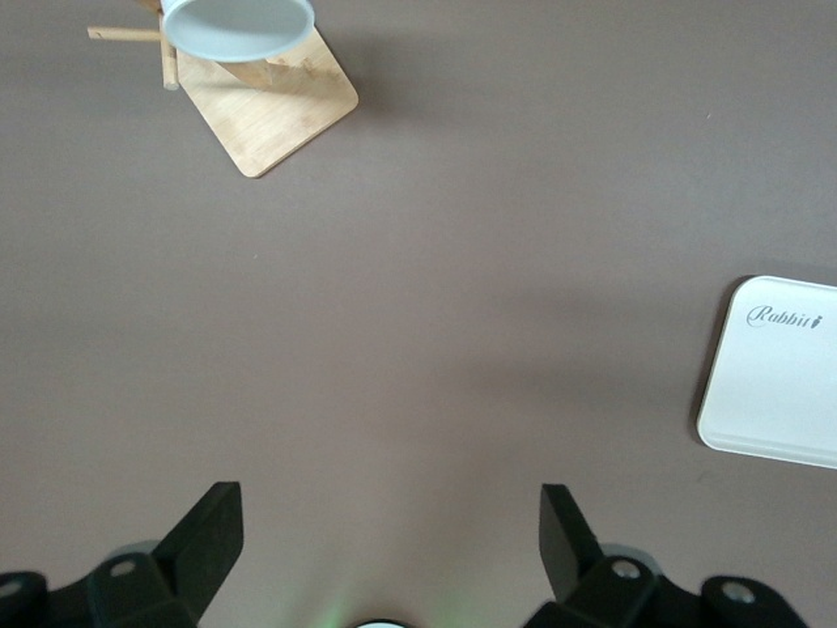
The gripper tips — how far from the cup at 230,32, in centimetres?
30.5 centimetres
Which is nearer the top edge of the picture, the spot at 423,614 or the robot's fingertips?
the robot's fingertips
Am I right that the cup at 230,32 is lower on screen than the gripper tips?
no
